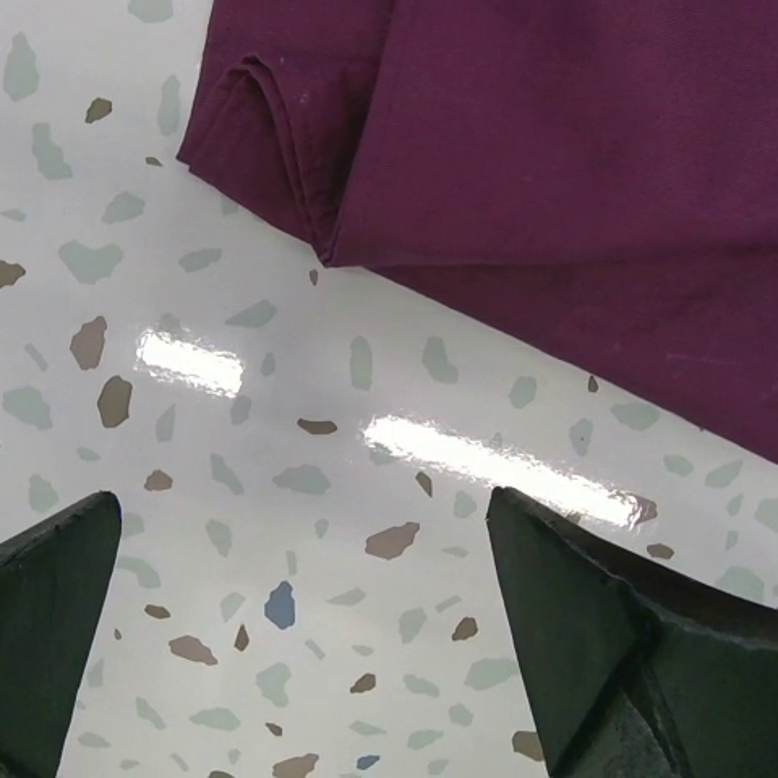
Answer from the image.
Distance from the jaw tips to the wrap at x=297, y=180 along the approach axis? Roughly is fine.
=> 4 in.
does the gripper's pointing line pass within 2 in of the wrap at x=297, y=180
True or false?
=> True.
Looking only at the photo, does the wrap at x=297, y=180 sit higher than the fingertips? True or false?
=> True.
